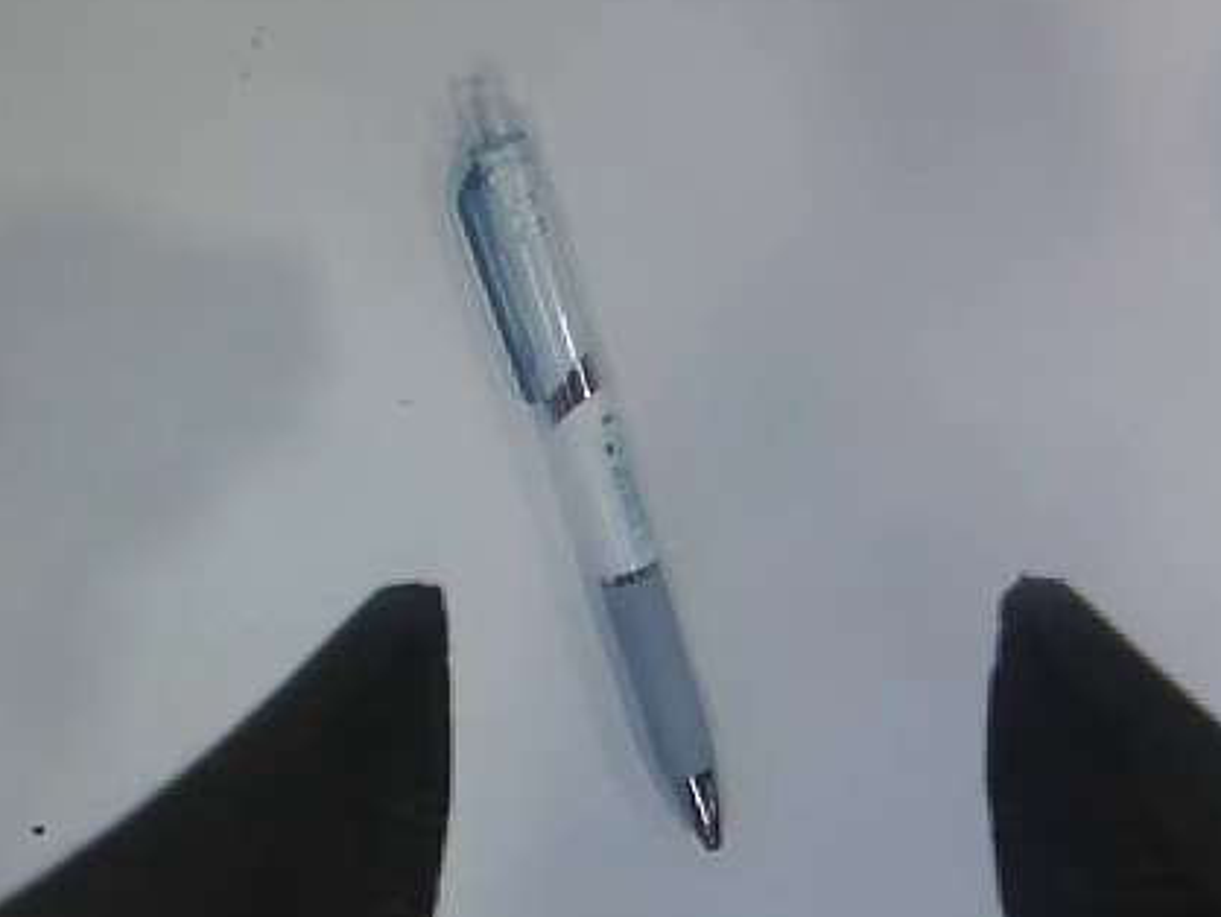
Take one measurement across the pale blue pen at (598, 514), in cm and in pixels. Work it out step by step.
Actual size ≈ 14.7 cm
Endpoints: (466, 76), (693, 828)
Apparent size = √((693 − 466)² + (828 − 76)²) = 786 px
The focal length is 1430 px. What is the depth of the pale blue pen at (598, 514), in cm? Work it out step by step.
Depth = focal length × actual size ÷ apparent size = 1430 × 14.7 ÷ 786 = 26.7 cm
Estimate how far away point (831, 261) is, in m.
0.275
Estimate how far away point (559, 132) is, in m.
0.267
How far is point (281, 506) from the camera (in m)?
0.263
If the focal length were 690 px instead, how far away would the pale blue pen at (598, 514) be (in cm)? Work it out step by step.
Depth = focal length × actual size ÷ apparent size = 690 × 14.7 ÷ 786 = 12.9 cm
